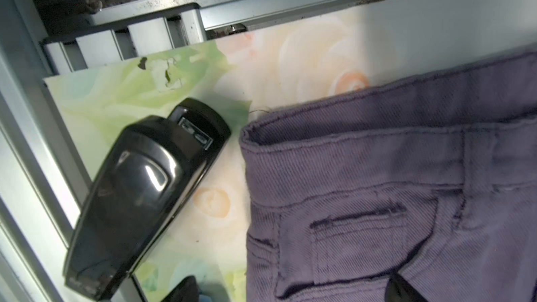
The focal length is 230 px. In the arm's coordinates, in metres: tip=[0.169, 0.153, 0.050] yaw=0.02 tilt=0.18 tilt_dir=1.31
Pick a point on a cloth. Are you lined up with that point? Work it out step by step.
Cloth: at (450, 177)
Where the gripper would land: (286, 230)
Offset right in the picture: about 0.091 m
Offset up in the picture: about 0.026 m
Picture right, in the arm's axes = (cos(yaw), sin(yaw)) = (cos(0.02), sin(0.02)) = (1.000, 0.020)
Picture up, in the arm's axes = (-sin(yaw), cos(yaw)) = (-0.020, 1.000)
Move = offset right * picture right + offset up * picture up = 0.091 * (1.000, 0.020) + 0.026 * (-0.020, 1.000) = (0.090, 0.028) m
Goal = tip + move = (0.169, 0.153) + (0.090, 0.028) = (0.259, 0.181) m
Length of the move = sqrt(0.090^2 + 0.028^2) = 0.094 m
Lined up (within 0.02 m)? 0.094 >= 0.02, so no
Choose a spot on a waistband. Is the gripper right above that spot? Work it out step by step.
Waistband: at (392, 132)
Where the gripper would land: (286, 230)
Offset right in the picture: about 0.054 m
Offset up in the picture: about 0.050 m
Picture right, in the arm's axes = (cos(yaw), sin(yaw)) = (cos(0.02), sin(0.02)) = (1.000, 0.020)
Picture up, in the arm's axes = (-sin(yaw), cos(yaw)) = (-0.020, 1.000)
Move = offset right * picture right + offset up * picture up = 0.054 * (1.000, 0.020) + 0.050 * (-0.020, 1.000) = (0.053, 0.051) m
Goal = tip + move = (0.169, 0.153) + (0.053, 0.051) = (0.222, 0.204) m
Length of the move = sqrt(0.053^2 + 0.051^2) = 0.074 m
Lined up (within 0.02 m)? 0.074 >= 0.02, so no
